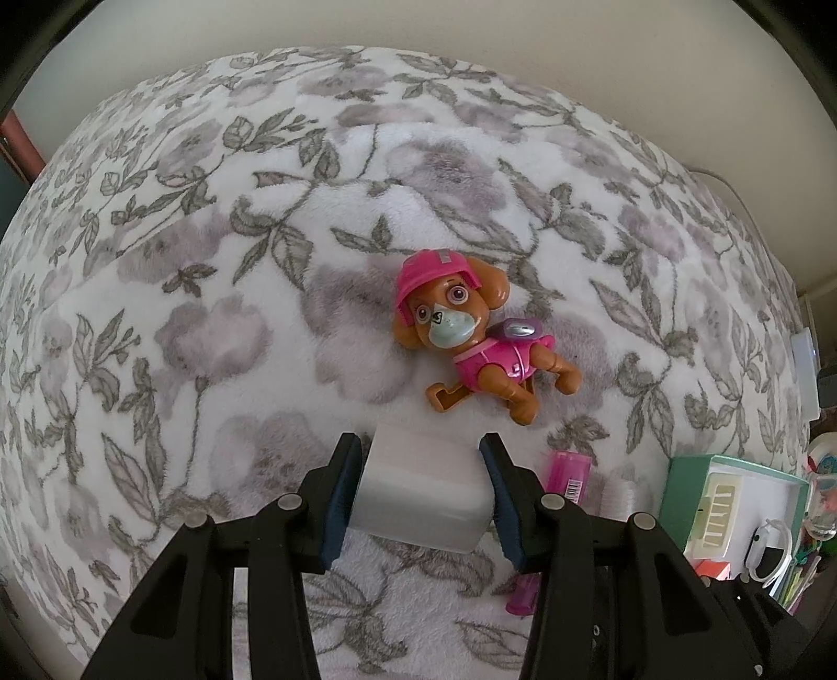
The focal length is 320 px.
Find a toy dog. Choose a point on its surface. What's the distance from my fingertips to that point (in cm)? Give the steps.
Where the fingertips would meet: at (416, 443), depth ≈ 13.1 cm
Toy dog: at (449, 293), depth ≈ 11.3 cm
Ahead = object depth - fingertip depth = 11.3 - 13.1 = -1.8 cm
Right of the fingertips ≈ 1.2 cm
Down from the fingertips ≈ -5.8 cm
Total distance = √(ahead² + right² + down²) = √((-1.8)² + 1.2² + (-5.8)²) = 6.2 cm
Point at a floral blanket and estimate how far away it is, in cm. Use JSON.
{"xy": [202, 260], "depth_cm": 14.0}
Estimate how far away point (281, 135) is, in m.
0.167
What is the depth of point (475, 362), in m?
0.118
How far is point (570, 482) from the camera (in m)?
0.122
